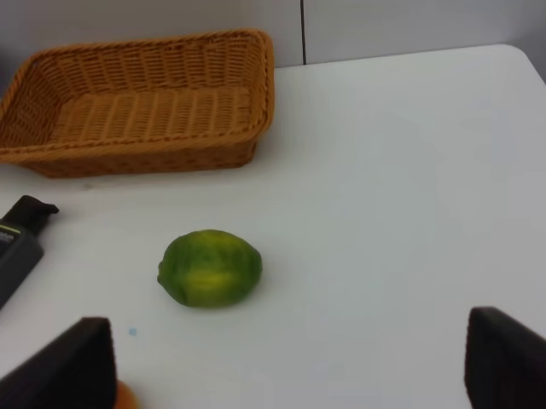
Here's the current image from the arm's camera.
[request] In order to align with the green fruit seen at column 211, row 267, should the arm translate left or right? Answer in a sentence.
[reply] It's left for the green fruit seen at column 211, row 267.
[request] Give the along-axis distance from the fingertip plane to the green fruit seen at column 211, row 267. Give it in inches. A rough figure will do. Tell me briefly.
[reply] Looks like 10 inches.
[request] what's the side-to-side gap from the fingers to the dark bottle seen at column 18, row 244
Give it in inches. A rough figure will do. Answer in a sentence.
[reply] It's 9 inches left.
[request] How far forward along the approach axis does the dark bottle seen at column 18, row 244 sit relative to the gripper's fingertips? Give it in inches. A rough figure will do. Answer in a sentence.
[reply] I'd say 13 inches.
